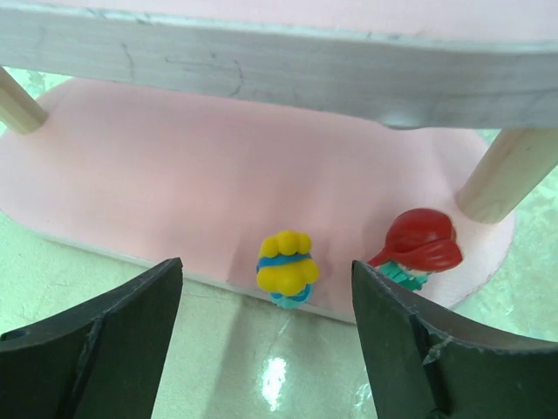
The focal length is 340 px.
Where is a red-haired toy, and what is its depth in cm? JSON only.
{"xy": [420, 246], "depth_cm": 15.4}
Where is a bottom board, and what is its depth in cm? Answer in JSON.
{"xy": [174, 175], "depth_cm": 24.7}
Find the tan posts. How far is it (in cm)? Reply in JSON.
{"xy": [506, 175], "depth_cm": 17.0}
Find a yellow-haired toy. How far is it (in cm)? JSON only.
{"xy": [286, 266], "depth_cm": 15.4}
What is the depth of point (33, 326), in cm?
8.0
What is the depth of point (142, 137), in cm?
26.8
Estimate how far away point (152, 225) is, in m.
0.227
